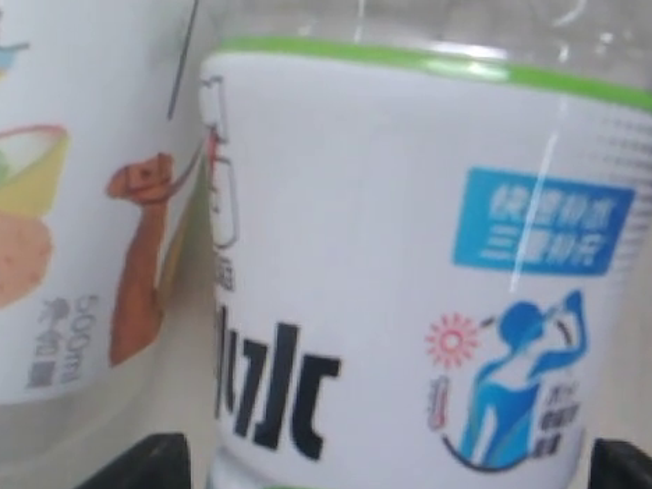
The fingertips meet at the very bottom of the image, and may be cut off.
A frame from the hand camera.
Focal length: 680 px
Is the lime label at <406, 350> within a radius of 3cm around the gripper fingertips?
Nope.
